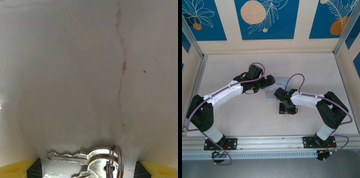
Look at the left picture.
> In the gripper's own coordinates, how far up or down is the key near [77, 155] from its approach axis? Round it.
up by 1 centimeter
